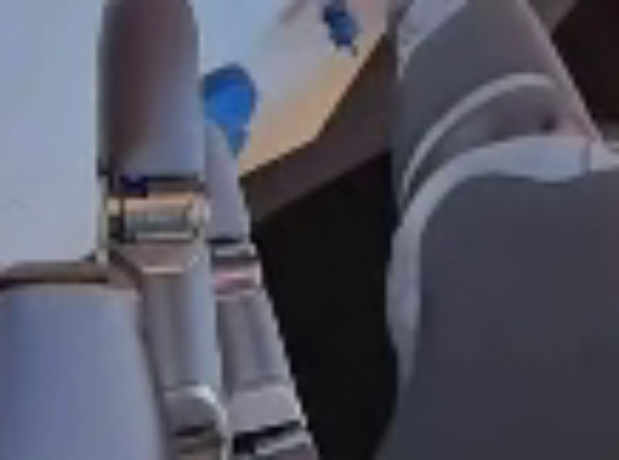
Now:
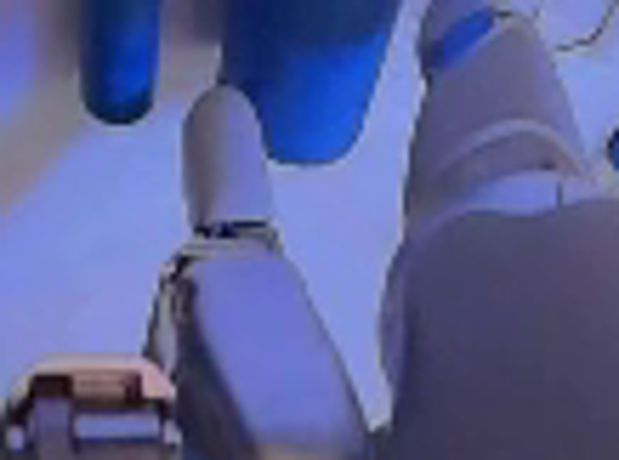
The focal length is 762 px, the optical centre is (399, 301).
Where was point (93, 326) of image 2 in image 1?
out of view
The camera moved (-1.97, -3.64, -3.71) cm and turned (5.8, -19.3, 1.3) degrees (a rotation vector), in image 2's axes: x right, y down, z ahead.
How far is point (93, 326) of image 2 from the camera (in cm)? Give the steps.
In image 1: out of view, so can't triangulate
Depth ≈ 19.3 cm
